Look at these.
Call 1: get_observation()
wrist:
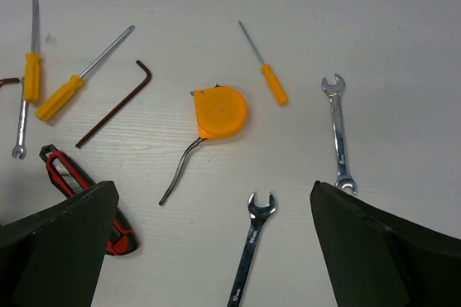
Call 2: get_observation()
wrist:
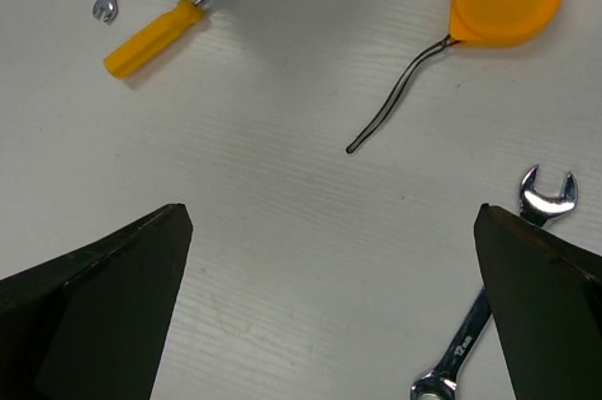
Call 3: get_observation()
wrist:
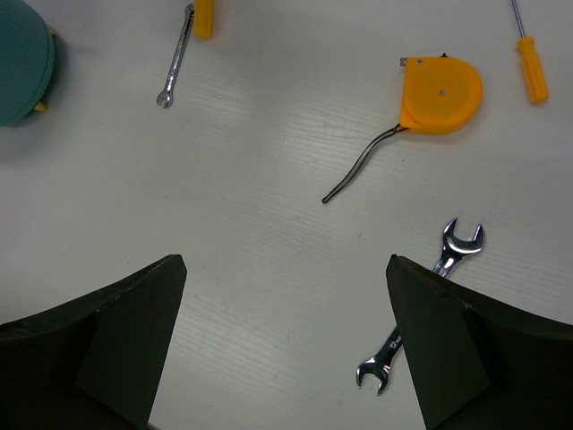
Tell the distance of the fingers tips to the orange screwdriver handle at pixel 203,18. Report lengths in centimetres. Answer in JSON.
{"value_cm": 28.2}
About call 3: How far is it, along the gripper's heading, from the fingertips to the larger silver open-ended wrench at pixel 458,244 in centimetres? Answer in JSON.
{"value_cm": 7.2}
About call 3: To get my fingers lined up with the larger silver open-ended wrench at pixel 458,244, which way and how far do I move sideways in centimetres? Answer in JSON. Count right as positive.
{"right_cm": 12.9}
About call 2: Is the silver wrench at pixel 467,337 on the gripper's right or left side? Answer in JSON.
{"value": "right"}
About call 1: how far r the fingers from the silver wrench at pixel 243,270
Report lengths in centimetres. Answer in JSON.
{"value_cm": 20.5}
